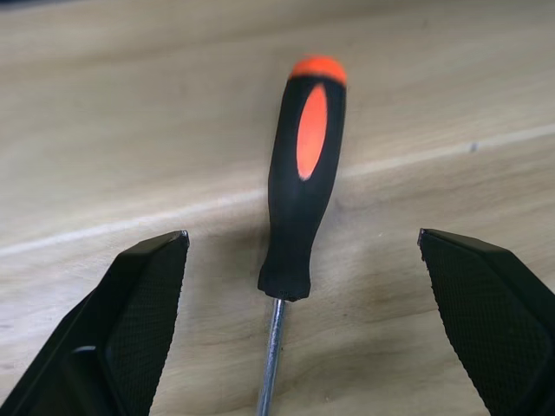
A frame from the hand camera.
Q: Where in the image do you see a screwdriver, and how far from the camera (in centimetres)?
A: (303, 186), 11.2 cm
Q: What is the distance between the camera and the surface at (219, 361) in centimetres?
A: ~12.3 cm.
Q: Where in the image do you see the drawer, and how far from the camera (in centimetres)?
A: I don't see the drawer anywhere in the frame.
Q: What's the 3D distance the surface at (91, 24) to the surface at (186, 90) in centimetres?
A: ~5.1 cm.
